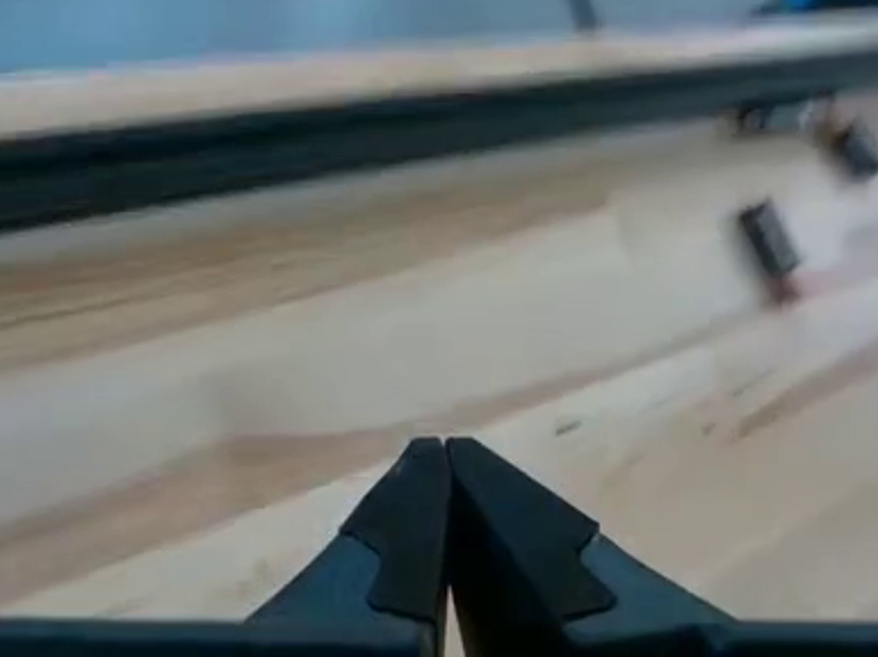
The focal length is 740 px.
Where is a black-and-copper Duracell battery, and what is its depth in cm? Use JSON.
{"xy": [762, 226], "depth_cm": 33.3}
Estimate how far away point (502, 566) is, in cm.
7.4
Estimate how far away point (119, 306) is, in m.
0.214
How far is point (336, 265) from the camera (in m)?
0.246
